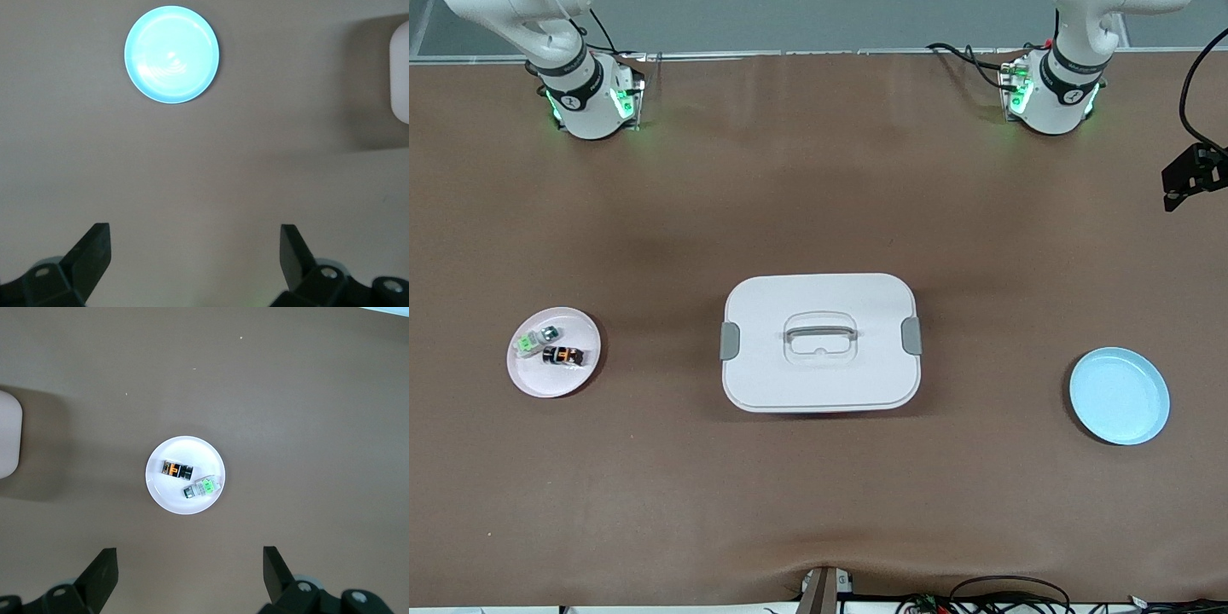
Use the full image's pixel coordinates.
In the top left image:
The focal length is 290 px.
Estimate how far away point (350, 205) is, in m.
0.604
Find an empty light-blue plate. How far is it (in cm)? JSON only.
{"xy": [172, 54], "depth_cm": 57.2}
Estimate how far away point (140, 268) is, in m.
0.650
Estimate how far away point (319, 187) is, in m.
0.601
